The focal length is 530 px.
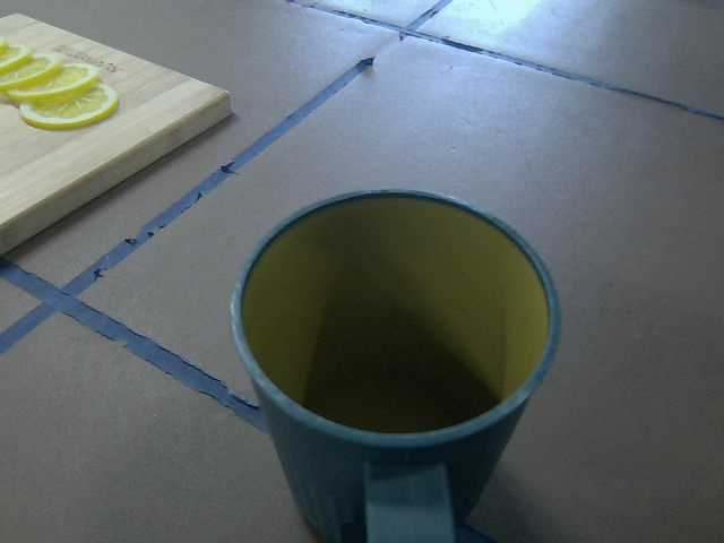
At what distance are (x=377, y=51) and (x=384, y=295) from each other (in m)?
0.338

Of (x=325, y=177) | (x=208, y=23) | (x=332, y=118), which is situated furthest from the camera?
(x=208, y=23)

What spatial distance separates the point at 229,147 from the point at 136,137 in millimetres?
56

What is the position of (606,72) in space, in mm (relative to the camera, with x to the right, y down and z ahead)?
(210, -173, 452)

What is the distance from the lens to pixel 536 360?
13.5 centimetres

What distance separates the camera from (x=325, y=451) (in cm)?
12.1

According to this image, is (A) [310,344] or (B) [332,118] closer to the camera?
(A) [310,344]

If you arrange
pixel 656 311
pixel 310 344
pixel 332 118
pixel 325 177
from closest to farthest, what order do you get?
1. pixel 310 344
2. pixel 656 311
3. pixel 325 177
4. pixel 332 118

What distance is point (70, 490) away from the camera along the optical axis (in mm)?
191

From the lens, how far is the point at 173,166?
32.9cm

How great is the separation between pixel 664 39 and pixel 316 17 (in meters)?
0.341

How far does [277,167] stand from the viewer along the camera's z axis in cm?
33.5

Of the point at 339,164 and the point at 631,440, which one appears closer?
the point at 631,440

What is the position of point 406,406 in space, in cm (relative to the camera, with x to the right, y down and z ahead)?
(1.8, 5.3, 21.1)

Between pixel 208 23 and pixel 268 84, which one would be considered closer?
pixel 268 84

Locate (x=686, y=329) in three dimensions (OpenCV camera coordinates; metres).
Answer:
(0.160, 0.027, 0.259)

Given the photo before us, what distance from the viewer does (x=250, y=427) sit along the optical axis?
212 millimetres

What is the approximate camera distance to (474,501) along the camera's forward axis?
0.179 metres

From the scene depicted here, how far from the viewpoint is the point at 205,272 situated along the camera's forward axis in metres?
0.269

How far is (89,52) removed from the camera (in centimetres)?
39.9

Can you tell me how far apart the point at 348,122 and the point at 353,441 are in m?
0.301

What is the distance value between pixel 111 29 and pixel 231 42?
109 millimetres

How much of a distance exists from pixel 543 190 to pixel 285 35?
0.927ft
